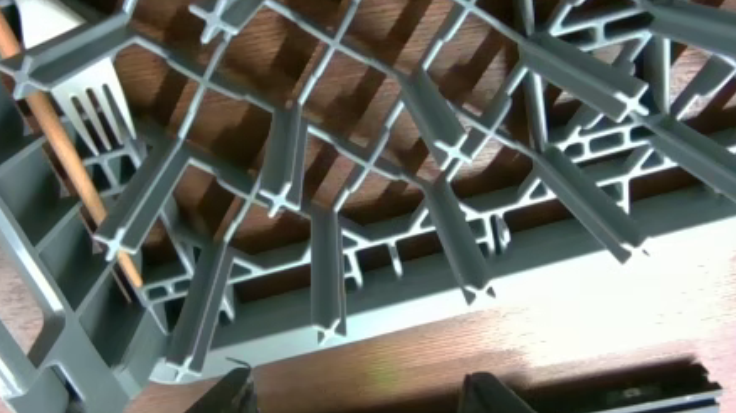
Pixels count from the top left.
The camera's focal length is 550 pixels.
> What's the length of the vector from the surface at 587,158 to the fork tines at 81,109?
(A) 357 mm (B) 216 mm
(B)
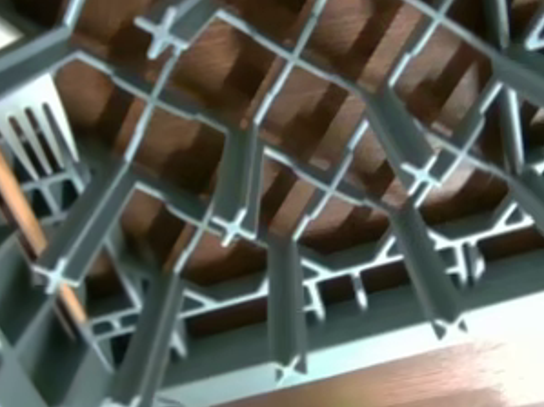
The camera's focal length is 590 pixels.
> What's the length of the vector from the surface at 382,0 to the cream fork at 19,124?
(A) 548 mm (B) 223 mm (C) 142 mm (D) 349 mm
(C)
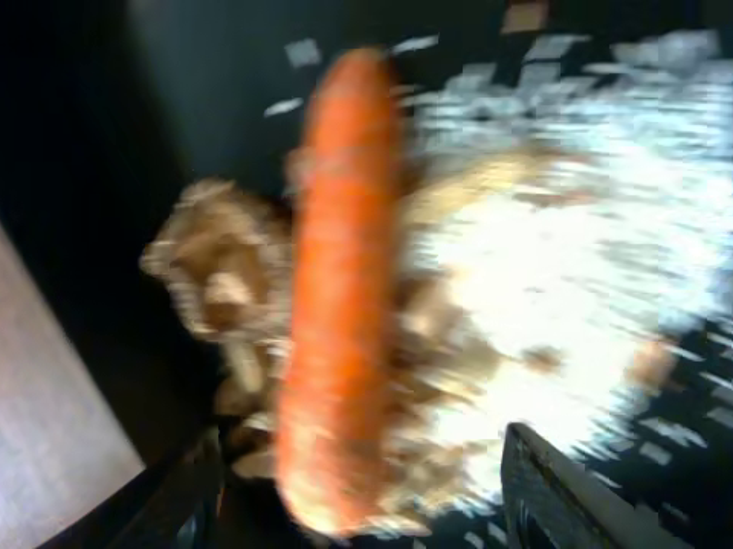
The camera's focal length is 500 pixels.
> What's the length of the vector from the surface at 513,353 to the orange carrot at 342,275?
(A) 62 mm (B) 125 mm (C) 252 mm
(A)
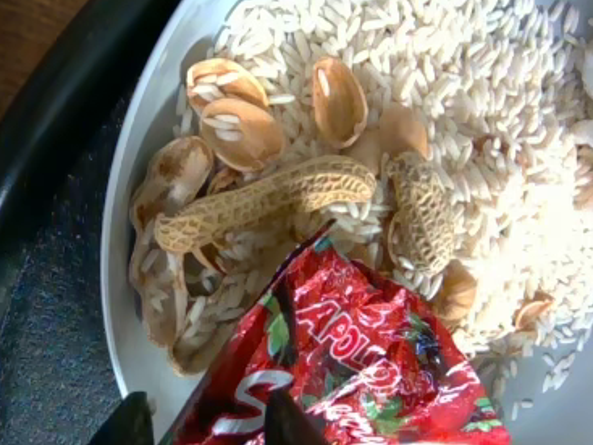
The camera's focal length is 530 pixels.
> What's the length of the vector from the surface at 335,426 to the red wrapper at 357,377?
10 mm.
